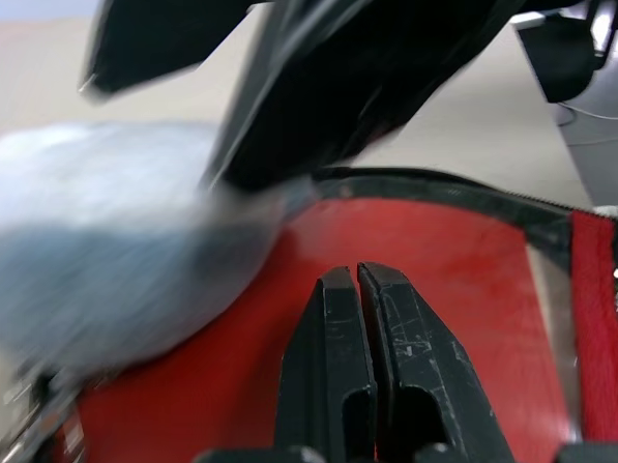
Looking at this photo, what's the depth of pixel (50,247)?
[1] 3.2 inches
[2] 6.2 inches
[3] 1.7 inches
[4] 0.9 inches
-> [1]
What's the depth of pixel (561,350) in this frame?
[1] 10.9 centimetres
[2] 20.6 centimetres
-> [1]
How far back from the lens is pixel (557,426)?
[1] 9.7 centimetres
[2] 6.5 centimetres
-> [1]
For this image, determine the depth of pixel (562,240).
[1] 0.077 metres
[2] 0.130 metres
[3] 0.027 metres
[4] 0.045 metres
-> [2]
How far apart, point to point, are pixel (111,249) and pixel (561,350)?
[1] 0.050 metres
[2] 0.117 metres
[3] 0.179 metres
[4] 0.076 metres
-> [2]
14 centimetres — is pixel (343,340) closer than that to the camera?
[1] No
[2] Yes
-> [2]
